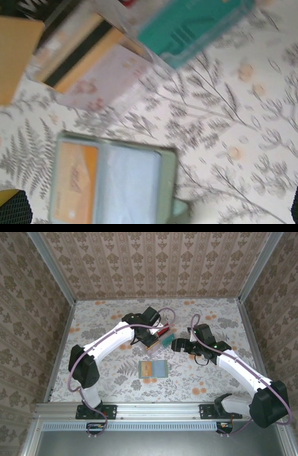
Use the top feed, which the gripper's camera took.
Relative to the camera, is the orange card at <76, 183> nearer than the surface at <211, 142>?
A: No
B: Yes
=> A
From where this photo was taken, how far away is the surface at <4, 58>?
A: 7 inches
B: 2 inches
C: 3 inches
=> A
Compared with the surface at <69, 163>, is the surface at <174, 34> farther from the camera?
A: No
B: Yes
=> A
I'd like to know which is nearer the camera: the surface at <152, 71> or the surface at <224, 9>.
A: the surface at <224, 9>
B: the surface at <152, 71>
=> A
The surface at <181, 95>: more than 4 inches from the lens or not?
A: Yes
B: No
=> A
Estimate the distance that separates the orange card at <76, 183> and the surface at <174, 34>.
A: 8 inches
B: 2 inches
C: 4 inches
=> A
